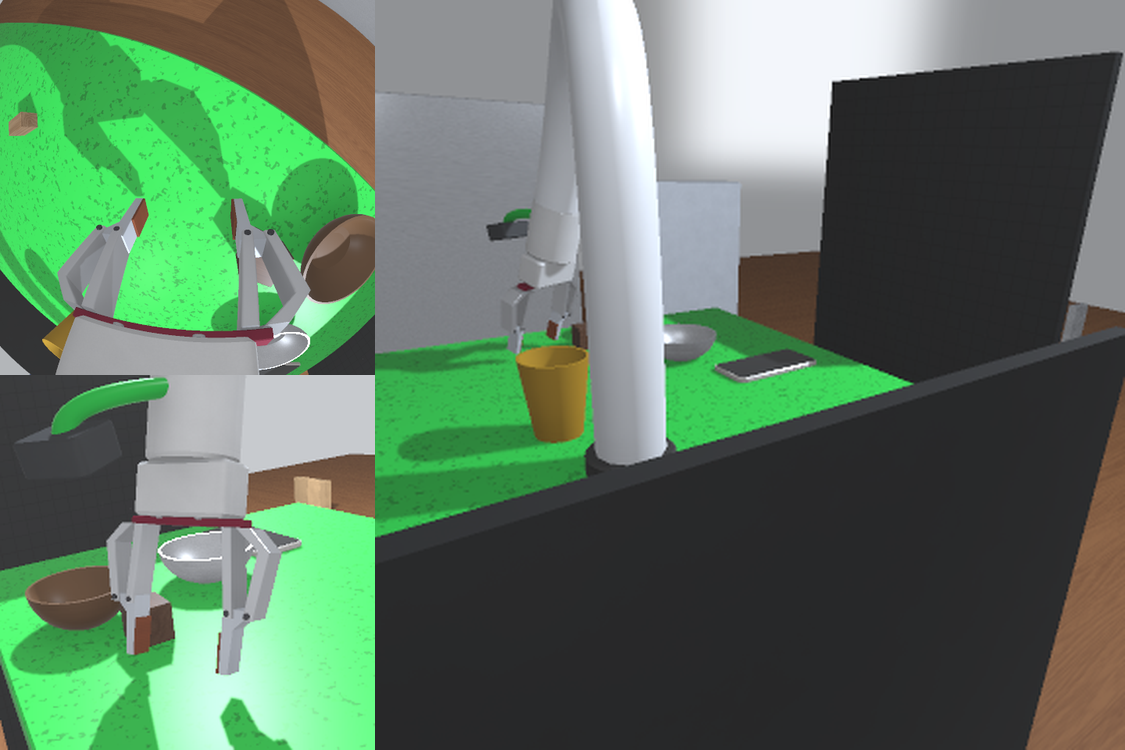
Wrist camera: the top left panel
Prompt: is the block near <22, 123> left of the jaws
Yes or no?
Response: Yes.

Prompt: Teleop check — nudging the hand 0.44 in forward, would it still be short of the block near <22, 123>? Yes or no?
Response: Yes.

